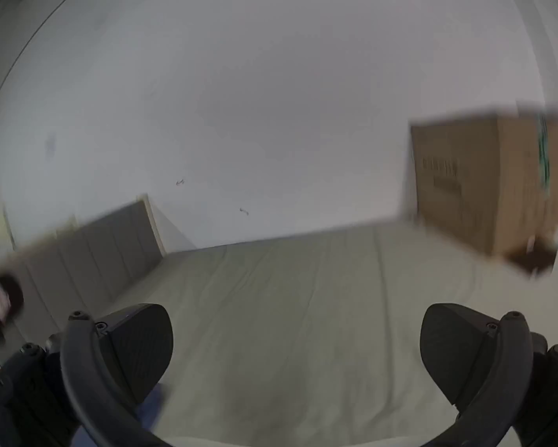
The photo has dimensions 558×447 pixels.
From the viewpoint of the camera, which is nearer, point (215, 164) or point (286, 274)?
point (286, 274)

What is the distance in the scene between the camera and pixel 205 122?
1030mm

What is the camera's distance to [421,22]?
2.294ft

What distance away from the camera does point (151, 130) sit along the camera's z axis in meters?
1.068

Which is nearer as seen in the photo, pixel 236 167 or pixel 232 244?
pixel 236 167

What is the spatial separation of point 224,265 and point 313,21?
4.240 feet

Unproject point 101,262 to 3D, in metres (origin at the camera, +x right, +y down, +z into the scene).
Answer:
(-0.777, 0.188, 0.781)

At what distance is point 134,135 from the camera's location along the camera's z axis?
42.75 inches

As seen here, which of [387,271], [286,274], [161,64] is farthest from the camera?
[161,64]

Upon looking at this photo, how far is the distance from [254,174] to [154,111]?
697 mm

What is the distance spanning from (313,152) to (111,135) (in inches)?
49.91

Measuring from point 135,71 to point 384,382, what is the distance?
67.19 inches

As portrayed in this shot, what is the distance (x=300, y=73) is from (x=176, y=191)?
2.959ft

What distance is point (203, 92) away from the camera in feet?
3.213

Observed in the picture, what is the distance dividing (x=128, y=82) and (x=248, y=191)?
103.7 centimetres

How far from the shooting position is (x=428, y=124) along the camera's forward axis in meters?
0.760

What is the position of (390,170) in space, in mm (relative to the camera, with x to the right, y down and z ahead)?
(566, -263, 1016)

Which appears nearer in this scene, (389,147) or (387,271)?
(387,271)

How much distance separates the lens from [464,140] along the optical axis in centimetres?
55.2

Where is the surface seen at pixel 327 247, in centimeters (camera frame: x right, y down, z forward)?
(19.7, 9.9, 89.7)

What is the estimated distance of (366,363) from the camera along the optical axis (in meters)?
0.365

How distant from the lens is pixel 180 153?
109.6 cm

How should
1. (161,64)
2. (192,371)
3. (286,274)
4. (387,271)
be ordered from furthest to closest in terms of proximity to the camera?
(161,64) → (286,274) → (387,271) → (192,371)
